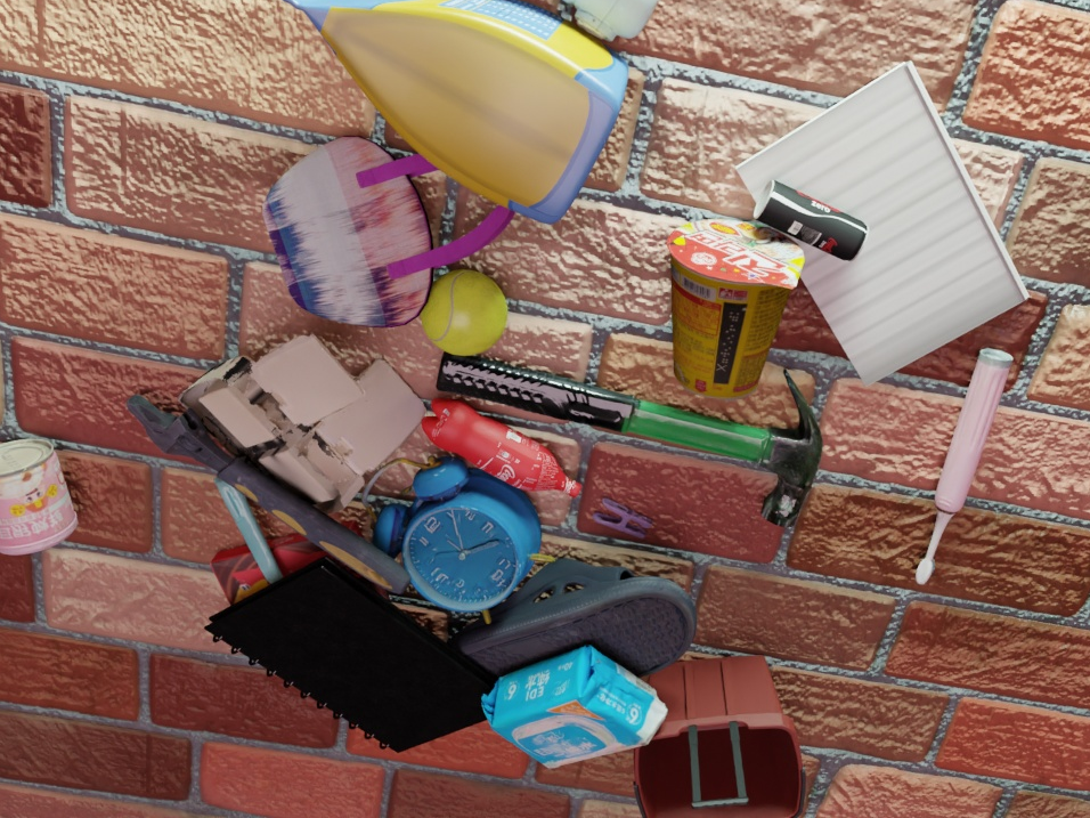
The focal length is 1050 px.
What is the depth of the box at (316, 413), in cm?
82.9
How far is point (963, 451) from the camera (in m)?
0.864
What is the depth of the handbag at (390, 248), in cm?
75.1
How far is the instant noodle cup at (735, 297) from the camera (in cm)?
78.6
